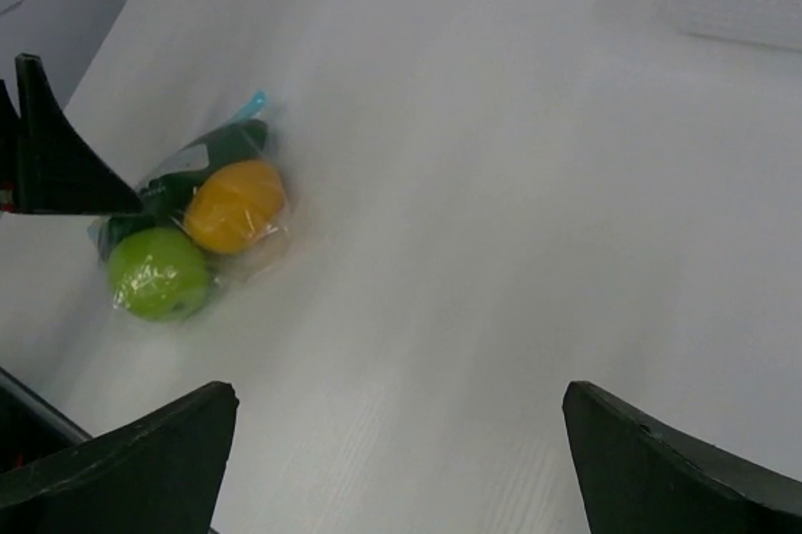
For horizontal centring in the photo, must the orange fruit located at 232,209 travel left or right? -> right
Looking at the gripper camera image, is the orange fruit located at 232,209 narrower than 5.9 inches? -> yes
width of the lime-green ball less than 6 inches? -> yes
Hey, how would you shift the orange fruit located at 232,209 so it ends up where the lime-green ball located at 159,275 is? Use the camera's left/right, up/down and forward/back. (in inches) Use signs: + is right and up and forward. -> -2.3, -2.2, -0.3
